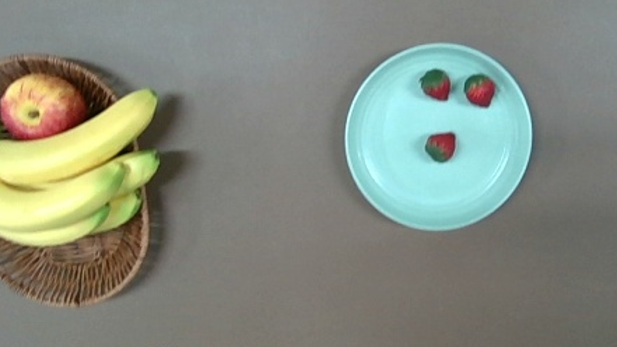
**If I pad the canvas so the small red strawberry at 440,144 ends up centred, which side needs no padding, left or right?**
left

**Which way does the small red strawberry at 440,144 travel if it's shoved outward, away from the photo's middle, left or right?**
right

